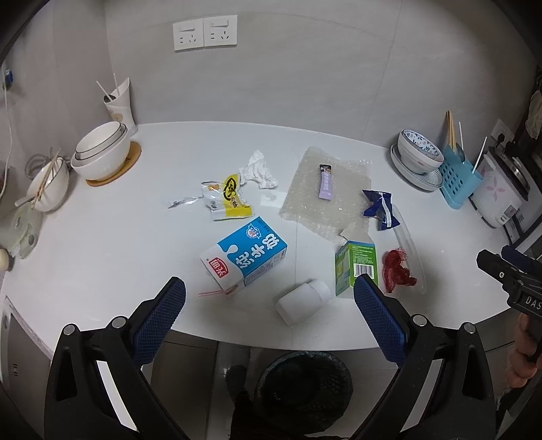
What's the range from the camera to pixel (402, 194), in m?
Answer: Around 0.444 metres.
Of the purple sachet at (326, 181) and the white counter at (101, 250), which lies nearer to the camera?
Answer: The white counter is nearer.
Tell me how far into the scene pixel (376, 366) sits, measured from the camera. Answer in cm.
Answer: Maybe 85.6 centimetres.
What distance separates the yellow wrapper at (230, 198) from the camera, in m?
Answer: It's 0.377 metres away.
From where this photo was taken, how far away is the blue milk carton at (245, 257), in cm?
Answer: Roughly 27.9 centimetres from the viewpoint.
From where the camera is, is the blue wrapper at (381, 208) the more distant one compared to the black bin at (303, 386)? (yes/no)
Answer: no
